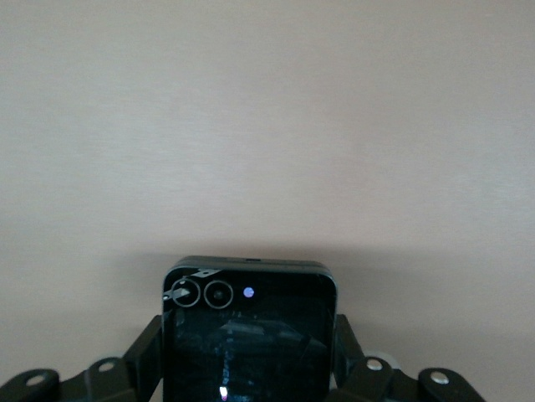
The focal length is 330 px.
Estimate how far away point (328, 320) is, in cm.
13.2
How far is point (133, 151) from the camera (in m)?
0.181
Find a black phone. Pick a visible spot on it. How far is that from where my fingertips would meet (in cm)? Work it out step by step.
Where the fingertips would meet: pixel (249, 327), depth: about 16.4 cm
Black phone: pixel (247, 322), depth: about 13.0 cm
Forward = object depth - fingertip depth = 13.0 - 16.4 = -3.4 cm
Right of the fingertips: about 0.1 cm
Down from the fingertips: about -1.5 cm
Distance = sqrt(forward^2 + right^2 + down^2) = sqrt((-3.4)^2 + 0.1^2 + (-1.5)^2) = 3.7 cm
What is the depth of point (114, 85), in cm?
18.0
